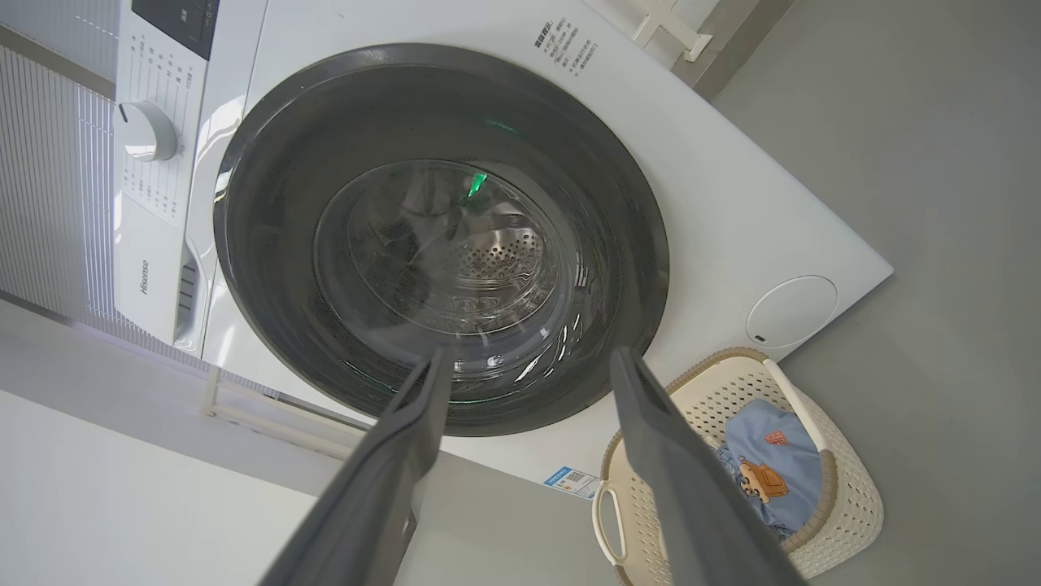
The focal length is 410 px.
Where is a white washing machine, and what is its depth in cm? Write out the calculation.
Position in the image: (424, 173)
Edge pixels: (115, 241), (862, 241)
Size in the image = 862 - 115 = 747 px
Real size: about 82.1 cm
Distance = focal length * real size / size in the image = 410 * 82.1 / 747 = 45.1 cm
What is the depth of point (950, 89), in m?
0.51
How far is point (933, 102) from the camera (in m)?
0.52
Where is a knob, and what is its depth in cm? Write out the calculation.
Position in the image: (150, 137)
Edge pixels: (145, 101), (150, 160)
Size in the image = sqrt((150 - 145)^2 + (160 - 101)^2) = 59 px
Real size: about 5.3 cm
Distance = focal length * real size / size in the image = 410 * 5.3 / 59 = 36.8 cm
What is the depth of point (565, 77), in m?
0.34
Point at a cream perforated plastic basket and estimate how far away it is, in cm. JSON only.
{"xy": [735, 377], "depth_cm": 49.0}
